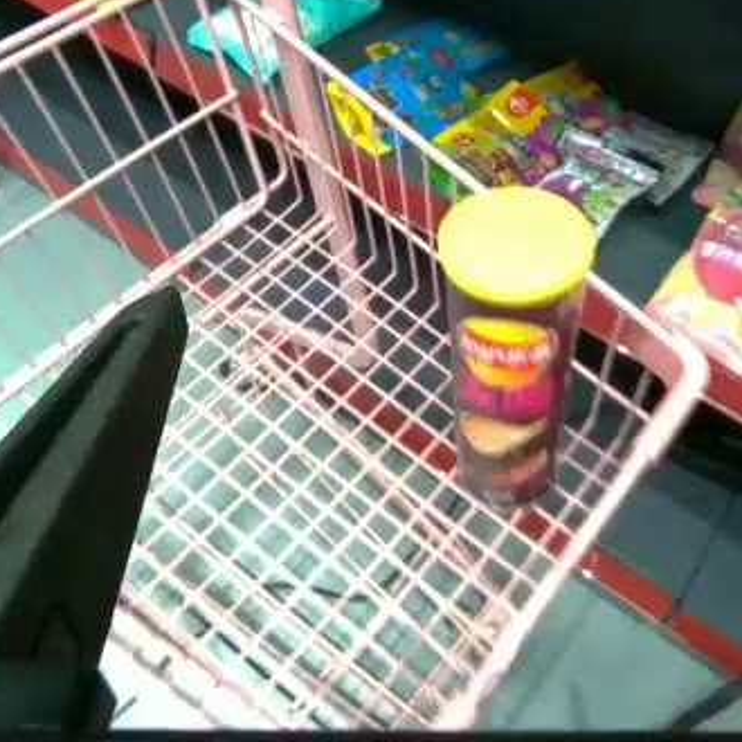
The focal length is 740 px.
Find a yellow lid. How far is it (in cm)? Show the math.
Location: (518, 237)
Edge pixels: (439, 247), (594, 247)
Span in the image = 594 - 439 = 155 px
Physical span ≈ 6.8 cm
Depth = focal length · physical span / span in the image = 740 · 6.8 / 155 = 32.5 cm
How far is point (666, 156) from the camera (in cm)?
78.3
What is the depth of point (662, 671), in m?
0.98
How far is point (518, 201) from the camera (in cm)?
33.9
